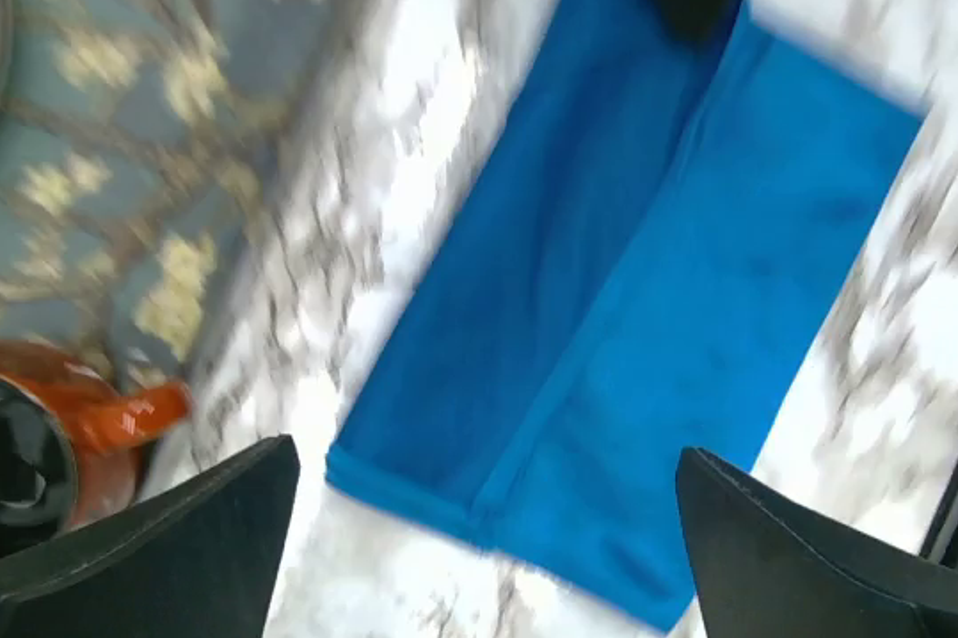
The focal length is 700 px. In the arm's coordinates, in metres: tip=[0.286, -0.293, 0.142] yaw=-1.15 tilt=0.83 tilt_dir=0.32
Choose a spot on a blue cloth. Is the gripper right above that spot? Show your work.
Blue cloth: at (621, 304)
Where the gripper would land: (456, 404)
Offset right in the picture ≈ 0.067 m
Offset up in the picture ≈ 0.040 m
Picture right, in the arm's axes = (cos(yaw), sin(yaw)) = (cos(-1.15), sin(-1.15)) = (0.408, -0.913)
Picture up, in the arm's axes = (-sin(yaw), cos(yaw)) = (0.913, 0.408)
Move = offset right × picture right + offset up × picture up = 0.067 × (0.408, -0.913) + 0.040 × (0.913, 0.408) = (0.064, -0.045) m
Target = tip + move = (0.286, -0.293) + (0.064, -0.045) = (0.350, -0.338) m
Length of the move = √(0.064² + (-0.045)²) = 0.078 m
Lined up (within 0.02 m)? 0.078 ≥ 0.02, so no
